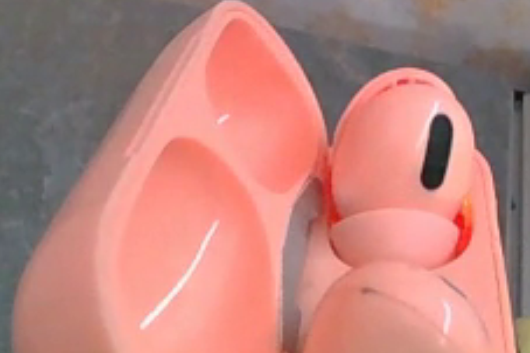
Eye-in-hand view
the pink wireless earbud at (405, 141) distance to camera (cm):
9
